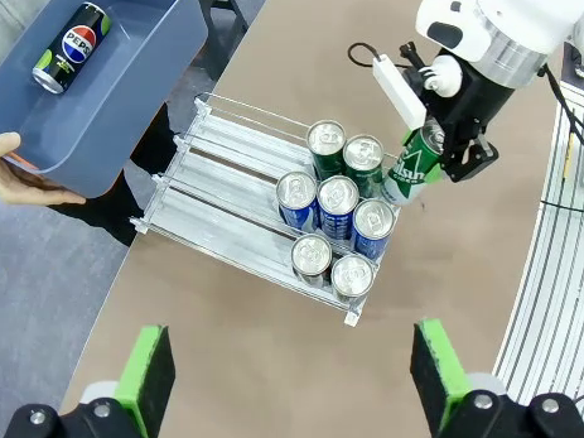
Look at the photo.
tub (x, y): column 146, row 61
range to the point at column 343, row 379: 62.8 centimetres.
the point at column 223, row 361–the point at column 448, row 3 distance: 55.5 centimetres.
